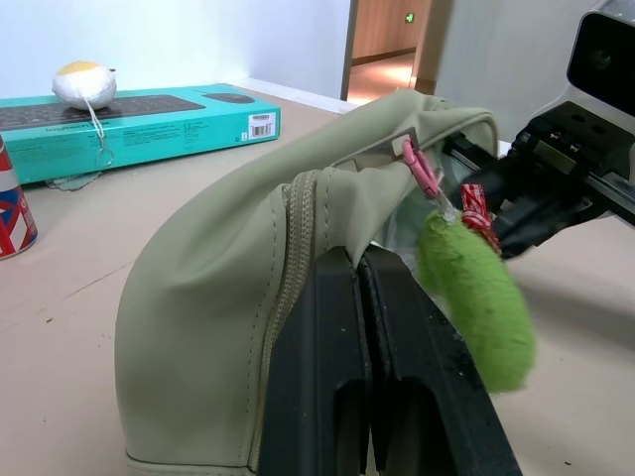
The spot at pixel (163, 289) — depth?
About 107 millimetres.

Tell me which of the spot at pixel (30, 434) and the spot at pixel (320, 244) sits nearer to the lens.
The spot at pixel (320, 244).

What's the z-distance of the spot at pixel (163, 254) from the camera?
About 112 millimetres.

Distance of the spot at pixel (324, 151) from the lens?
About 135 millimetres.

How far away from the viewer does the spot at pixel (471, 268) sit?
About 109 millimetres.

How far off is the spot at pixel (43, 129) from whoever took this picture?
About 385 millimetres.

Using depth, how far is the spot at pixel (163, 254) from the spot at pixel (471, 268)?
About 87 millimetres.

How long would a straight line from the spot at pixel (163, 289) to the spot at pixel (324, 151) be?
About 69 millimetres.

